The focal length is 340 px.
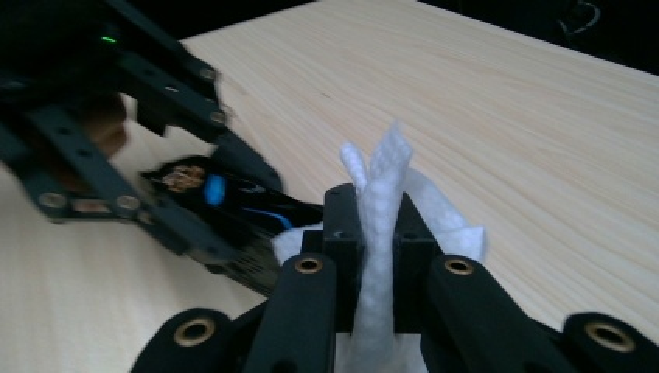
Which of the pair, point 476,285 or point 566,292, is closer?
point 476,285

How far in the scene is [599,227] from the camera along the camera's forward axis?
0.197 meters

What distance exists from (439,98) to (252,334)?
28.4 cm

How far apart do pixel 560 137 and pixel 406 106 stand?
0.395 feet

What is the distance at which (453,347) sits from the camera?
0.197 feet

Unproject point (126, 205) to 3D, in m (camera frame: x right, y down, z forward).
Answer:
(-0.075, 0.007, 0.125)

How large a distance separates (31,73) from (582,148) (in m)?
0.320

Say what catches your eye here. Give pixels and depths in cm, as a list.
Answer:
- white wipe (380, 202): 9.0 cm
- toy car (233, 202): 13.9 cm

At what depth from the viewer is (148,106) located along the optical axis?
15.4 cm

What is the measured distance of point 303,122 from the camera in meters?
0.284

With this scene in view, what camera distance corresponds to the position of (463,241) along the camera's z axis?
9.9 centimetres

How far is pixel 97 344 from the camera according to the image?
0.163m

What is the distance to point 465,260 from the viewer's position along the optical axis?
7.1cm

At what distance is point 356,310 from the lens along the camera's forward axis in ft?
0.263

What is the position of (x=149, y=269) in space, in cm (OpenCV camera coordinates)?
(-10.1, 4.7, 19.0)

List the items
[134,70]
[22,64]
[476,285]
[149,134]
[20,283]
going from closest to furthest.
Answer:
[476,285], [22,64], [134,70], [20,283], [149,134]

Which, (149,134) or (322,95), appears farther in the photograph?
(322,95)

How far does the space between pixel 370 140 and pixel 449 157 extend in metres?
0.060
